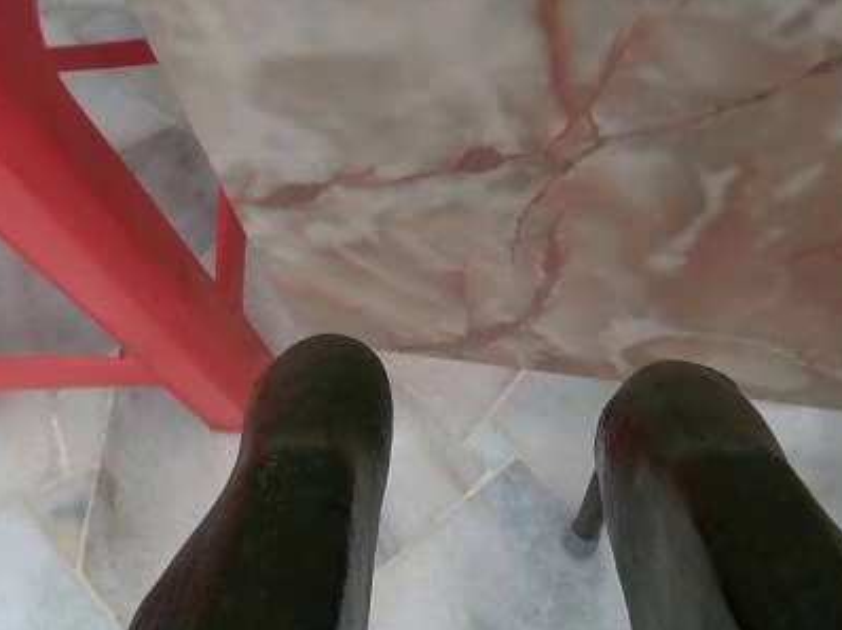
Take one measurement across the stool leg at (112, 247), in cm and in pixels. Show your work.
Actual size ≈ 8.2 cm
Edge pixels: (68, 295), (155, 203)
Apparent size = √((155 - 68)² + (295 - 203)²) = 127 px
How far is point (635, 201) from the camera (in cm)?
34.1
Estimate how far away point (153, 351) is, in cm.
63.1
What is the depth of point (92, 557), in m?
0.746
